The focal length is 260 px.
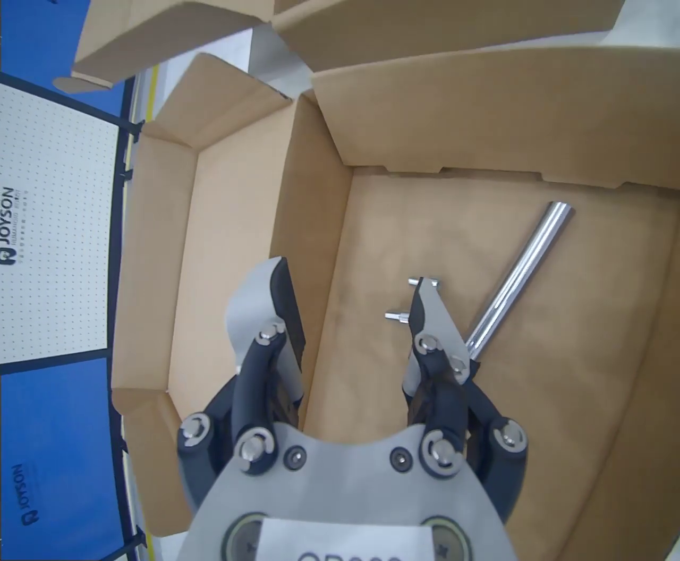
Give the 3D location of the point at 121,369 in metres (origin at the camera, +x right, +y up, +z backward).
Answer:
(-0.240, -0.097, -0.270)

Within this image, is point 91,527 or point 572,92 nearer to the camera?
point 572,92

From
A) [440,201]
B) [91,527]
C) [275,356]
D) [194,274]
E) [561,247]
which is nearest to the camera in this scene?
[275,356]

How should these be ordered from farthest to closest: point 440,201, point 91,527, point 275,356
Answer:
point 91,527
point 440,201
point 275,356

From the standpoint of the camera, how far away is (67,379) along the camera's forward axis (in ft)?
4.17

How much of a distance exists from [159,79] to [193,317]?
6.468ft

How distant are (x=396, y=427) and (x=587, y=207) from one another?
192mm

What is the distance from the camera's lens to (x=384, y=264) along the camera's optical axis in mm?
195

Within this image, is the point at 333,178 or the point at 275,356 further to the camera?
the point at 333,178

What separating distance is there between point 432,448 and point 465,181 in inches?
6.57

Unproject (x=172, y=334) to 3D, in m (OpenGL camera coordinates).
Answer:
(-0.192, -0.061, -0.288)

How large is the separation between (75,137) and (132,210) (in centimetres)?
177.7

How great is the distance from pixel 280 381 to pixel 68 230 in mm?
1912

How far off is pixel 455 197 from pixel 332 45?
0.435 feet

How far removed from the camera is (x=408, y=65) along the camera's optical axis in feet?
0.37

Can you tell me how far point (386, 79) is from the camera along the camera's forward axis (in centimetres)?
12.3

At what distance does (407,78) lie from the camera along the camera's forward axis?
4.72 inches

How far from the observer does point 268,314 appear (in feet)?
0.33

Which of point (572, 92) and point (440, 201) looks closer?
point (572, 92)

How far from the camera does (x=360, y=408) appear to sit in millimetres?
205

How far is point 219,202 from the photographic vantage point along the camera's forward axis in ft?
0.74

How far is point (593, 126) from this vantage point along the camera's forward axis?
108 millimetres

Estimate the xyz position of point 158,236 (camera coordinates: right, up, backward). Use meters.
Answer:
(-0.193, 0.049, -0.265)
